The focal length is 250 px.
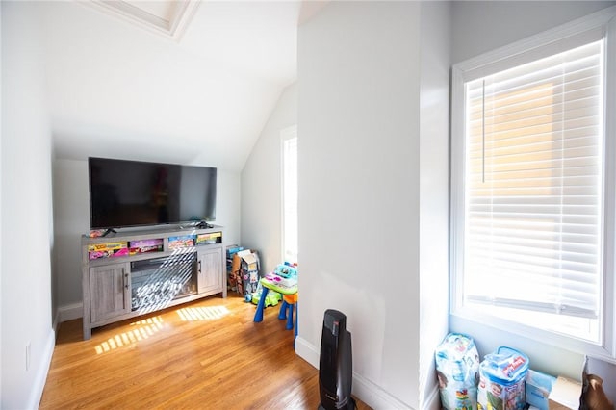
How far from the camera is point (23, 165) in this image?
54.9 inches

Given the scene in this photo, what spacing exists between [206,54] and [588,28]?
2576 mm

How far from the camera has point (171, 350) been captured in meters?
2.02

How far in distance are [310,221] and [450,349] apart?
46.1 inches

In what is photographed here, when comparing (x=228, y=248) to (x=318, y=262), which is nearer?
(x=318, y=262)

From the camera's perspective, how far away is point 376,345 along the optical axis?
4.83 feet

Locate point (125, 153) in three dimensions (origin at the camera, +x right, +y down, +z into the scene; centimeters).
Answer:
(-207, -58, 279)

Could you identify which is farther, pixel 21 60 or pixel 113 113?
pixel 113 113

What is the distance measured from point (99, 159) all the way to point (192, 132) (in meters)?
0.95

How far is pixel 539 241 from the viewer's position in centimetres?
133

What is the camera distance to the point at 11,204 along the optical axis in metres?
1.23

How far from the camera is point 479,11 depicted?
4.77ft

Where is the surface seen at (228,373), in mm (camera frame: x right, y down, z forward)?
(-566, 1205, 1755)

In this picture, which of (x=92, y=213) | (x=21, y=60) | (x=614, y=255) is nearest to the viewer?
(x=614, y=255)

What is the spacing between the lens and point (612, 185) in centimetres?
112

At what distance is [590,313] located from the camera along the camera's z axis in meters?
1.20

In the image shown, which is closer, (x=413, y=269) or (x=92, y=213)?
(x=413, y=269)

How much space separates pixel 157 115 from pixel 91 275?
5.45ft

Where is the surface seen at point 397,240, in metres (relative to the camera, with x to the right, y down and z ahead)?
(0.49, 0.20, 1.37)

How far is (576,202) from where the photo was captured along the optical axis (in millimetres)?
1227

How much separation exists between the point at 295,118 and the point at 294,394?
2.55m

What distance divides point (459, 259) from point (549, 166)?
68 cm

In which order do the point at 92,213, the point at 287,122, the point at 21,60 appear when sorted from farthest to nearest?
the point at 287,122 > the point at 92,213 > the point at 21,60
